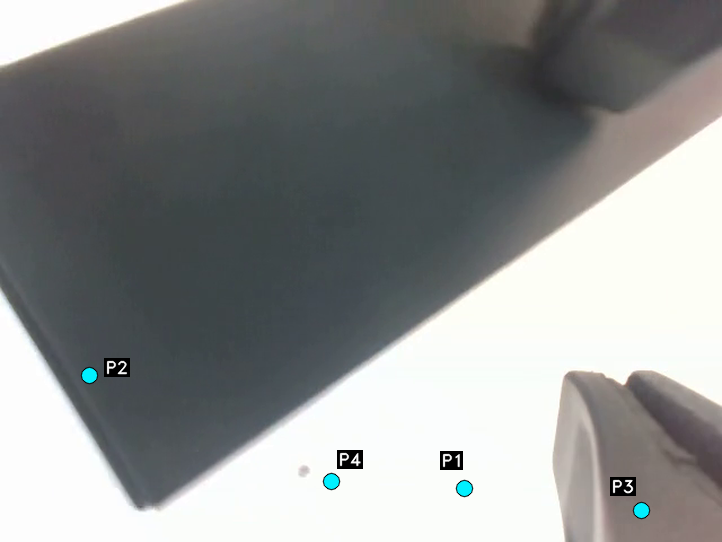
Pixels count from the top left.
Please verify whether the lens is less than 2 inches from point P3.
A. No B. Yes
A. No
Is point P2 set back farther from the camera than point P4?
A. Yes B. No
B. No
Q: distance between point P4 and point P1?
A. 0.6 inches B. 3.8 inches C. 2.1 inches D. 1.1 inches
D. 1.1 inches
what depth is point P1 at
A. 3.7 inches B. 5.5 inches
B. 5.5 inches
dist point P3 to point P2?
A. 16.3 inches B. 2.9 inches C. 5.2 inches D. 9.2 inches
B. 2.9 inches
